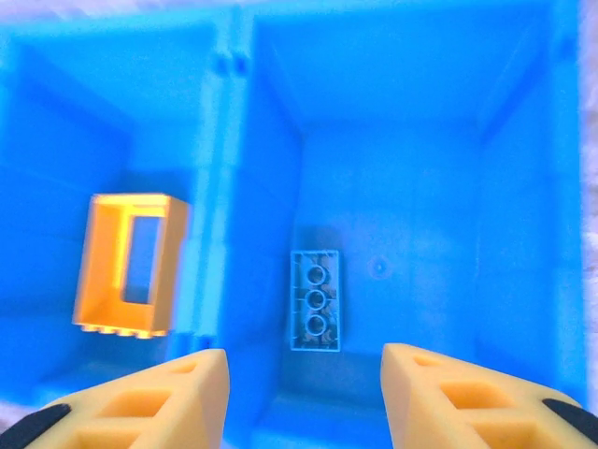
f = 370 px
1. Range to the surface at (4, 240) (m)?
0.214 m.
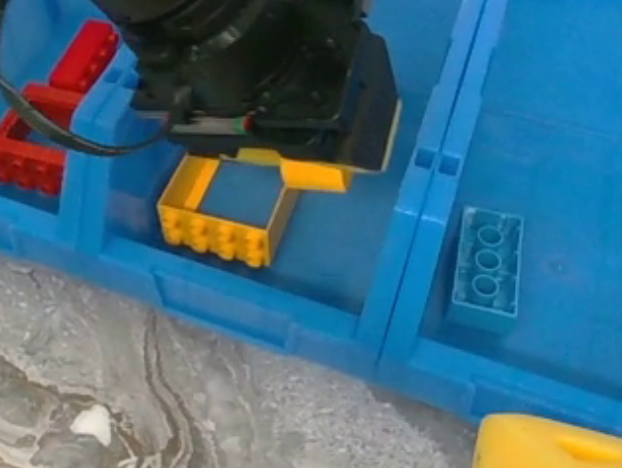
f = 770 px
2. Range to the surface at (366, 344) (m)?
0.352 m.
